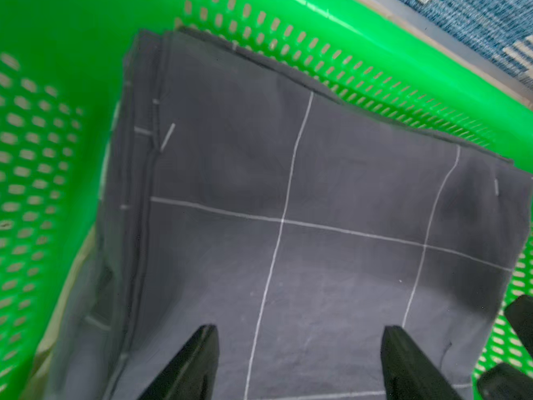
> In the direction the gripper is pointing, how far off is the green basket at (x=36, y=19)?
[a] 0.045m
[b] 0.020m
a
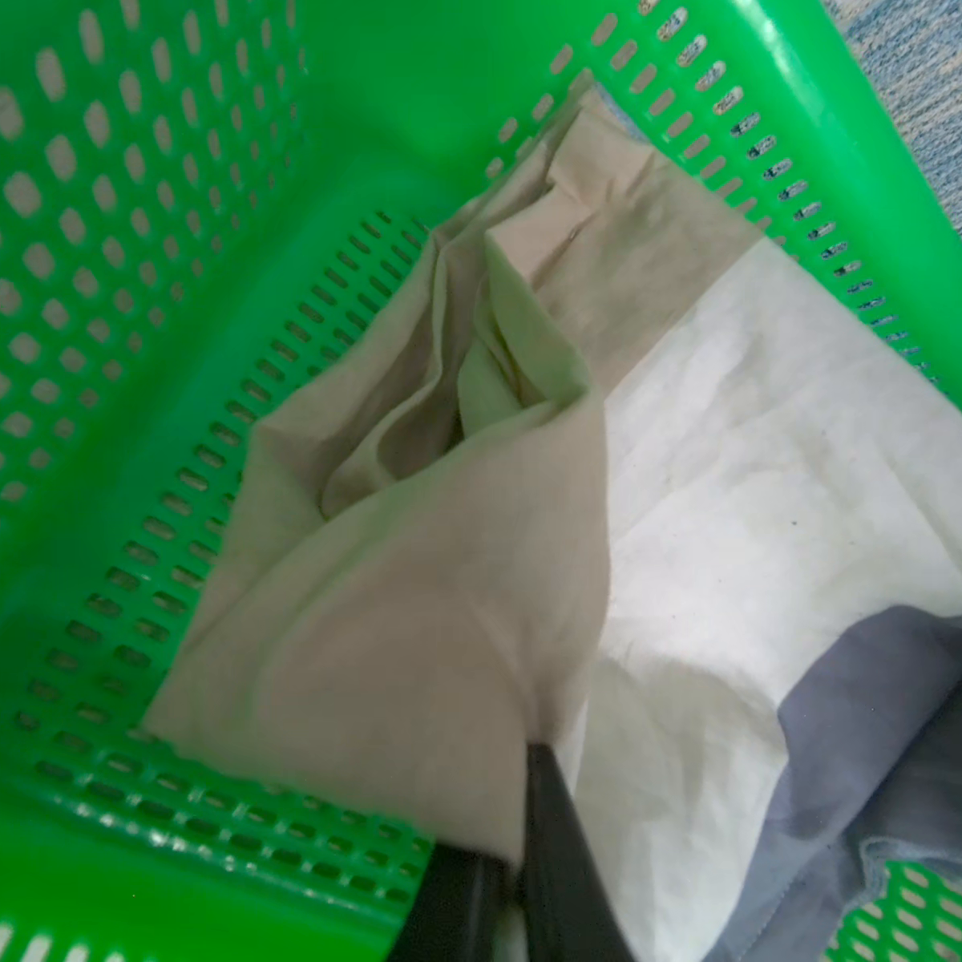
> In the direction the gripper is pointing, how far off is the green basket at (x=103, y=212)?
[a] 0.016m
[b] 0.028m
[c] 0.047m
c
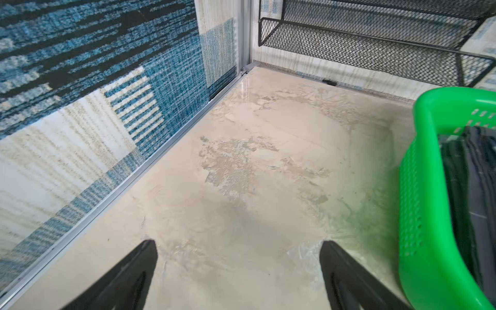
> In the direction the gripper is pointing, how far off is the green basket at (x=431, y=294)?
0.007m.
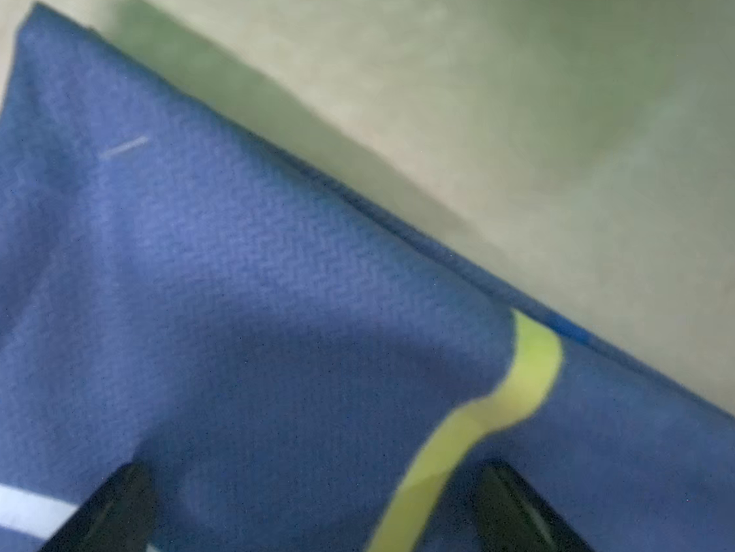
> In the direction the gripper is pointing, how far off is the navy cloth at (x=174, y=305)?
0.010m.
